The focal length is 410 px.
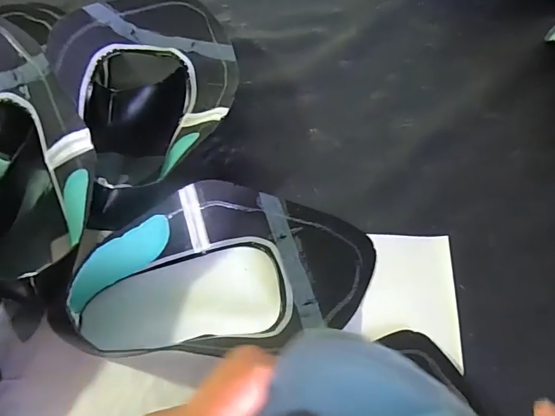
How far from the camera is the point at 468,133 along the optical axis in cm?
42.6

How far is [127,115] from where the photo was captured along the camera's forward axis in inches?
15.82

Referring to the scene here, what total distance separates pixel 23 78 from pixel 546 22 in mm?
546

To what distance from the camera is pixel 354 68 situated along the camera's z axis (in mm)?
470

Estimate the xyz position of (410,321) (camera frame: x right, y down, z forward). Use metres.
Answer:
(0.110, 0.093, 0.340)

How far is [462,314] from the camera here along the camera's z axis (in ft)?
1.117

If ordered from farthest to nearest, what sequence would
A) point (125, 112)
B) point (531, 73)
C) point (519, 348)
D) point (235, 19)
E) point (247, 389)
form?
point (235, 19) → point (531, 73) → point (125, 112) → point (519, 348) → point (247, 389)

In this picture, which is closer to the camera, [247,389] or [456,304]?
[247,389]

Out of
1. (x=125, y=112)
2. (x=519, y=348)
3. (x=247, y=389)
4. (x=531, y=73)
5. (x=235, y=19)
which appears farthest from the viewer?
(x=235, y=19)

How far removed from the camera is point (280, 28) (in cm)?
50.9

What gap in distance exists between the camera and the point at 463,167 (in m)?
0.410

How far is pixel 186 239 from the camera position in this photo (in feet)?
1.194

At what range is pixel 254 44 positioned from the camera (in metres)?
0.498

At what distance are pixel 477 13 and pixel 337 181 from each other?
0.923ft

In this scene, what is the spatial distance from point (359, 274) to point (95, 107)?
0.294 m

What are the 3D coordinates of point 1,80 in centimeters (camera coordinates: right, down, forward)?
(-23.9, -11.1, 35.8)

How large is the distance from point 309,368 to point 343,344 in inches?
0.67

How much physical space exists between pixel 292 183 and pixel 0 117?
0.292 metres

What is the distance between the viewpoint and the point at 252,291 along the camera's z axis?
1.177ft

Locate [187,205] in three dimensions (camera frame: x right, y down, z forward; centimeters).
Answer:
(-7.7, -0.2, 35.4)

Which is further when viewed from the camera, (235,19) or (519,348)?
(235,19)

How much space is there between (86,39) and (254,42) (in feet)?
0.628

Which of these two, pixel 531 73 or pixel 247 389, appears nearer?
pixel 247 389
